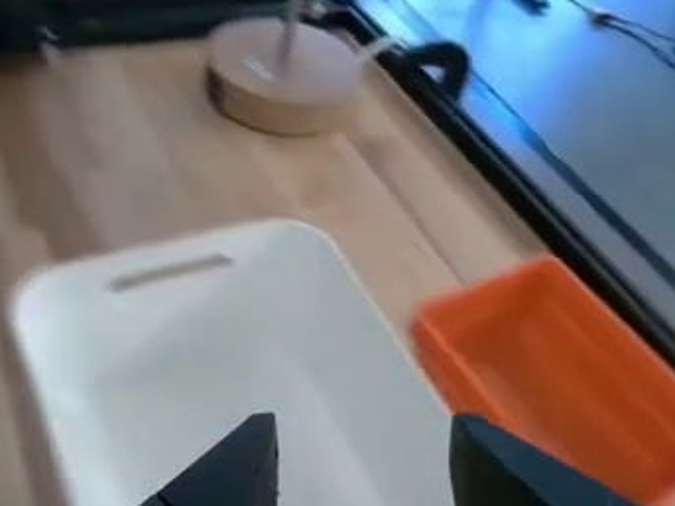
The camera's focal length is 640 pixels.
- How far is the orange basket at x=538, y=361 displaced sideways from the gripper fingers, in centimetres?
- 14.0 cm to the right
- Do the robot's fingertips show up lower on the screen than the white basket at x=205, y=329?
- yes
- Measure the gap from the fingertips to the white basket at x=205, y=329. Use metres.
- 0.281 m
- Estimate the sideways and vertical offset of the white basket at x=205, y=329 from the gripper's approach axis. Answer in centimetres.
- 7.3 cm to the left, 7.7 cm down
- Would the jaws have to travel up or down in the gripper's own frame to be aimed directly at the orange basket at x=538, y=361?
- down
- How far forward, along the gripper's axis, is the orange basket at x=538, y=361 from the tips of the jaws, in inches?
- 11.5 in
